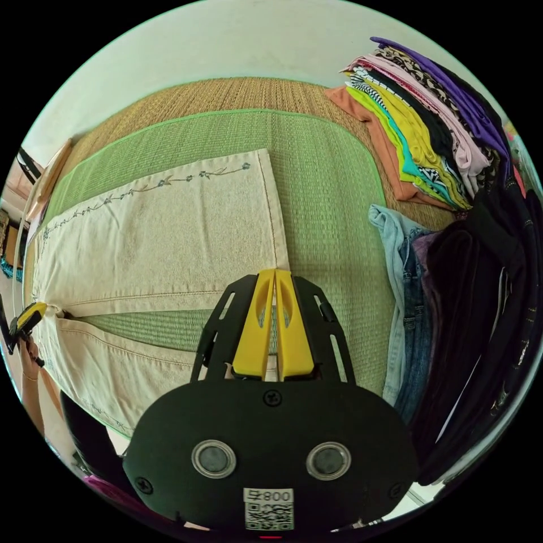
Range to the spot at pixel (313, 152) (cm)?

About 19.5 cm

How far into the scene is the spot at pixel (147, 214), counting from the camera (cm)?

About 16.3 cm

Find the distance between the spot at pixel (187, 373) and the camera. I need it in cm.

About 15.0 cm

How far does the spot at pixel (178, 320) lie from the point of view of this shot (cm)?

About 15.7 cm

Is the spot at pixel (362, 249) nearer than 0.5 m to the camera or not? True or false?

True

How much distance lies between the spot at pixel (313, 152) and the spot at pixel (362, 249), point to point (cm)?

About 16.3 cm

